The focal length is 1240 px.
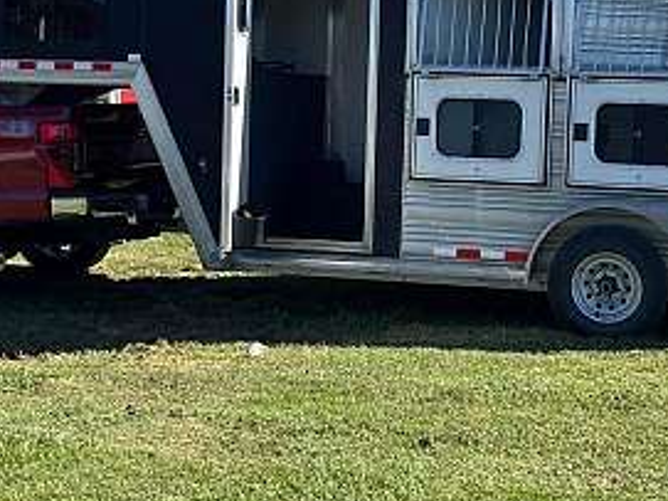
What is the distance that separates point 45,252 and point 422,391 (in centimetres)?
503

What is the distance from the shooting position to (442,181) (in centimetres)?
802

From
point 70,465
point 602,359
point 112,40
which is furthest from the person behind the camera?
point 112,40

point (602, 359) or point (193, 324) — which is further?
point (193, 324)

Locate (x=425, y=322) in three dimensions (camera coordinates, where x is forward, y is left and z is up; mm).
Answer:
(8434, -620, -482)

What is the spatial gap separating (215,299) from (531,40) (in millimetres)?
3176

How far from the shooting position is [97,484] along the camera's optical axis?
199 inches

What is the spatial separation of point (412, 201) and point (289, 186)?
1515mm

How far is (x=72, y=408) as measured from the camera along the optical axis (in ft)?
20.5

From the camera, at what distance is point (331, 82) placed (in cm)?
984

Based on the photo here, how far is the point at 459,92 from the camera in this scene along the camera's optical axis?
7.92 m

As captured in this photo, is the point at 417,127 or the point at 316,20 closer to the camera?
the point at 417,127

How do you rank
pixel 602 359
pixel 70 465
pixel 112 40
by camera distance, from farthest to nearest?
pixel 112 40 > pixel 602 359 > pixel 70 465

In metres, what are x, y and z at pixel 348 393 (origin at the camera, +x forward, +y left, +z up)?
(6.37, -0.08, -0.72)

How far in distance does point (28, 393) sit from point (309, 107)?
3825mm

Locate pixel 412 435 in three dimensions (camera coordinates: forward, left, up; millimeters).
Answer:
(5613, -357, -823)

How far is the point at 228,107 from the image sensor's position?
8.20 metres

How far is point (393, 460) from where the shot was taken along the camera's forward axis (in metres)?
5.25

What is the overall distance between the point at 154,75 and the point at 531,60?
2527 millimetres

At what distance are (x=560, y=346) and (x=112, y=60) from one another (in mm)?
3550

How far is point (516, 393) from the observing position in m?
6.32

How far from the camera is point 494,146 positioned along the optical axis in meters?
7.91

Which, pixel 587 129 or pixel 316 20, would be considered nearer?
pixel 587 129
